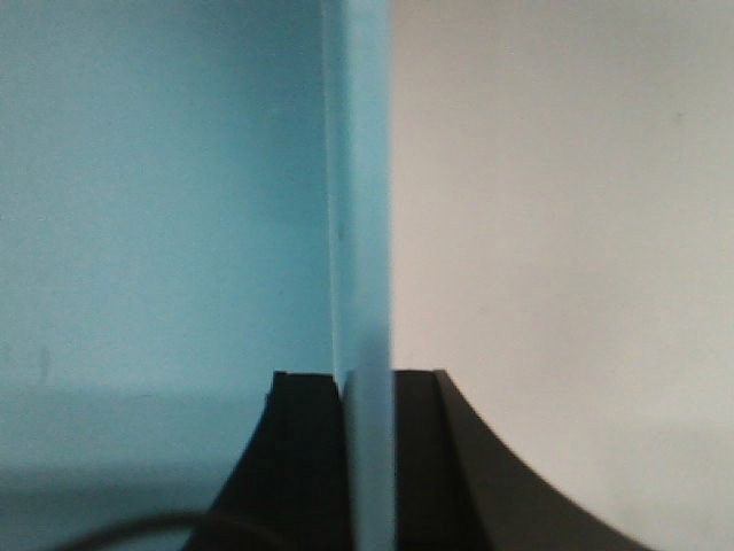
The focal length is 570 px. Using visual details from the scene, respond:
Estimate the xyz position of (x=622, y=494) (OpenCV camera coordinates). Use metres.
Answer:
(0.105, 0.097, 0.234)

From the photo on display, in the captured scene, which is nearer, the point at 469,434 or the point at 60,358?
the point at 469,434

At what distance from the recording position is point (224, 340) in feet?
0.62

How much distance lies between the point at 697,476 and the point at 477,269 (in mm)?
130

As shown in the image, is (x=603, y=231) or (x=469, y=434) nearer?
(x=469, y=434)

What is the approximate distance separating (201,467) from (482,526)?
154 mm

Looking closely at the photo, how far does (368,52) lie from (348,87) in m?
0.01

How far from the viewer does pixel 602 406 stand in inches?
9.23

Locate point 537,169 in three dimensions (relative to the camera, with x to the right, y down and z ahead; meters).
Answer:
(0.061, -0.031, 0.199)

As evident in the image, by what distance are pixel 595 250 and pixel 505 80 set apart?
0.07 meters

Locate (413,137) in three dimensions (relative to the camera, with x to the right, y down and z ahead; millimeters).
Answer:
(18, -44, 207)

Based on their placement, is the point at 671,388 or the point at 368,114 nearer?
the point at 368,114

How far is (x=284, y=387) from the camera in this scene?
102 millimetres

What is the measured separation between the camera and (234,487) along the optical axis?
0.08m

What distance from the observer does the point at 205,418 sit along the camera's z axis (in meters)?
0.19

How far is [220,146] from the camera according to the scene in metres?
0.18

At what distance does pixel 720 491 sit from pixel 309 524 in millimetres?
239

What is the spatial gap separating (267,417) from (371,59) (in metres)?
0.07

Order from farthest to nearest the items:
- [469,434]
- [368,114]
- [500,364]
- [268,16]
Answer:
1. [500,364]
2. [268,16]
3. [368,114]
4. [469,434]

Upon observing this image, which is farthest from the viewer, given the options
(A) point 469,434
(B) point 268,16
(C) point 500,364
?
(C) point 500,364

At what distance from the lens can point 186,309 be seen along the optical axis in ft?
0.61

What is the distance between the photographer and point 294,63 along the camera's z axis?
0.18 metres

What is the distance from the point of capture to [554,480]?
23.9 centimetres
